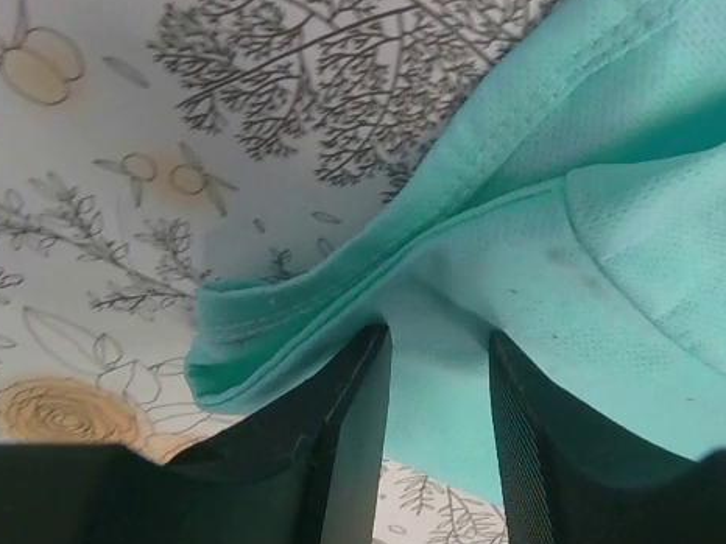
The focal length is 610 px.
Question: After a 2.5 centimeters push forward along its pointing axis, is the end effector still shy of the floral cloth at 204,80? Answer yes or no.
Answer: No.

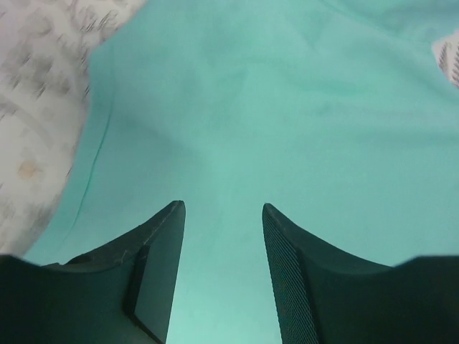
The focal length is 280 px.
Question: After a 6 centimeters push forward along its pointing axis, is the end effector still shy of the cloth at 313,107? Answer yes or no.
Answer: Yes.

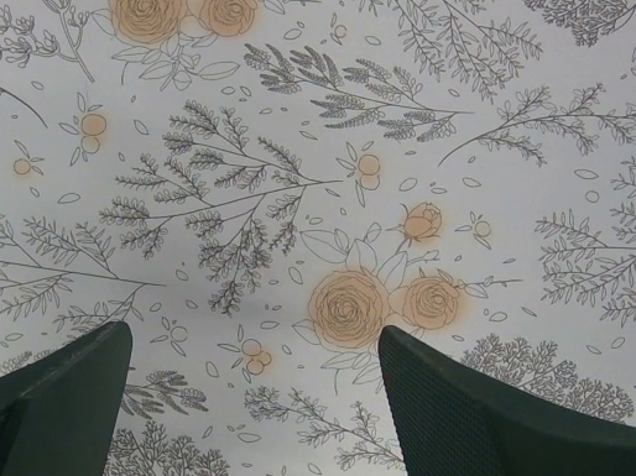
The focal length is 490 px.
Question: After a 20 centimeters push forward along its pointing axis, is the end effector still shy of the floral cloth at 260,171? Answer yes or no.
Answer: No.

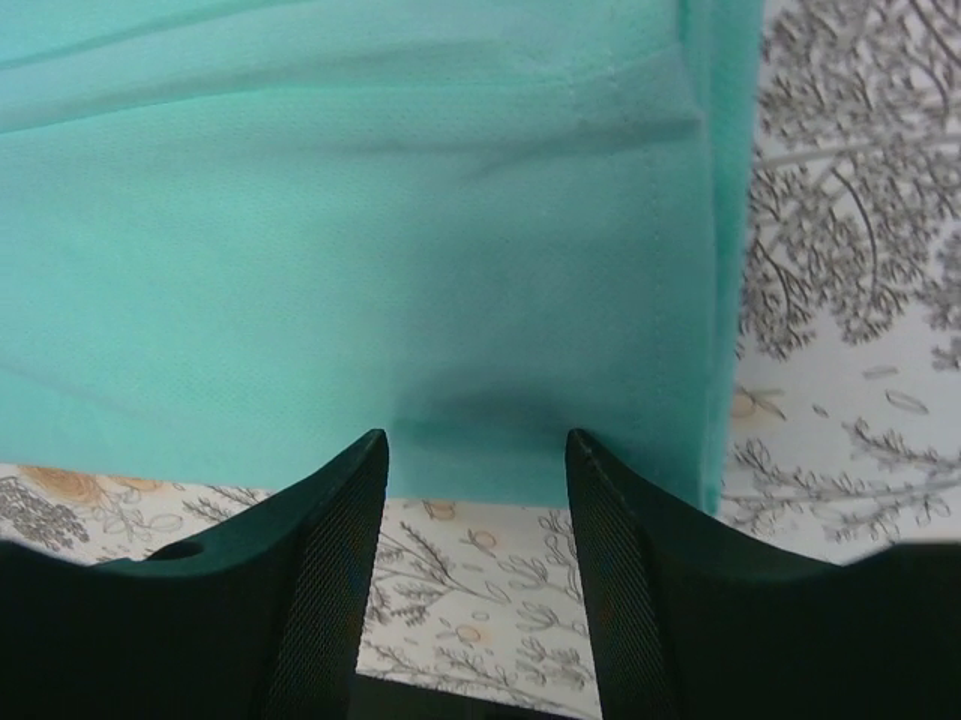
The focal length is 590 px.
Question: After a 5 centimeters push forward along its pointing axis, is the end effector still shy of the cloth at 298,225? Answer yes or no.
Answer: No.

